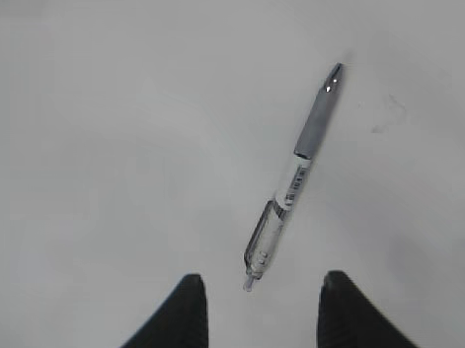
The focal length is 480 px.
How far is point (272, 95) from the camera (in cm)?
29.0
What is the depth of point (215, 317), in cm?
33.5
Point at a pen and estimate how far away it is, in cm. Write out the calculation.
Location: (289, 187)
Edge pixels: (244, 288), (341, 63)
Span in pixels = √((341 - 244)² + (288 - 63)²) = 245 px
True span ≈ 15.7 cm
Distance from the camera = focal length · true span / span in pixels = 480 · 15.7 / 245 = 30.8 cm
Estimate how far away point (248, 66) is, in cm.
29.0
